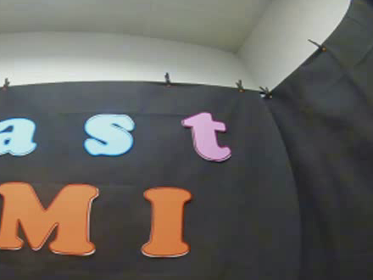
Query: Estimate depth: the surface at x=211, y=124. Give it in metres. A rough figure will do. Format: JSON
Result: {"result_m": 1.30}
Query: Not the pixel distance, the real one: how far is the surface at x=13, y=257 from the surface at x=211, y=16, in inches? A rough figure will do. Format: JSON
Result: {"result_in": 94}
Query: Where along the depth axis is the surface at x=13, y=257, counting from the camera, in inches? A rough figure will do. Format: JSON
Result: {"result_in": 30}
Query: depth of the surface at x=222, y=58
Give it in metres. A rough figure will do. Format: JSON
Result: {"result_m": 2.34}
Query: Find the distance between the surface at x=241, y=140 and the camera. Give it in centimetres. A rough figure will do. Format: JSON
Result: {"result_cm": 131}
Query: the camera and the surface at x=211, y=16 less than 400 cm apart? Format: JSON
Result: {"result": true}
